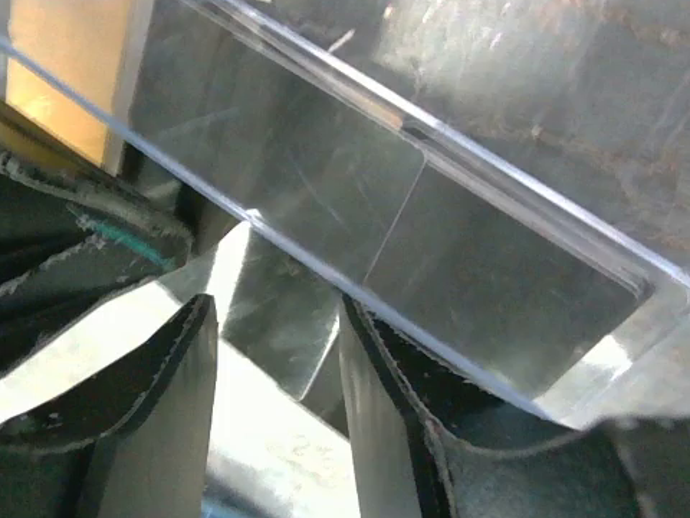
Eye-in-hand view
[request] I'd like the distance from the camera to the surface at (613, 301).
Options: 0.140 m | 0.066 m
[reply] 0.140 m
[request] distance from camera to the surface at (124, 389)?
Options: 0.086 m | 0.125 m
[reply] 0.086 m
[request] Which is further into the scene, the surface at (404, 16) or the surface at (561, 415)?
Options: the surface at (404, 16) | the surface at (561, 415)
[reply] the surface at (561, 415)
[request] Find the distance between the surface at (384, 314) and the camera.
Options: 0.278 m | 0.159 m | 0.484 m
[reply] 0.159 m
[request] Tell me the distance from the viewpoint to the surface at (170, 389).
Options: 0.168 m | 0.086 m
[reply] 0.086 m
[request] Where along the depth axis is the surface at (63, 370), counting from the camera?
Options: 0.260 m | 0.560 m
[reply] 0.260 m
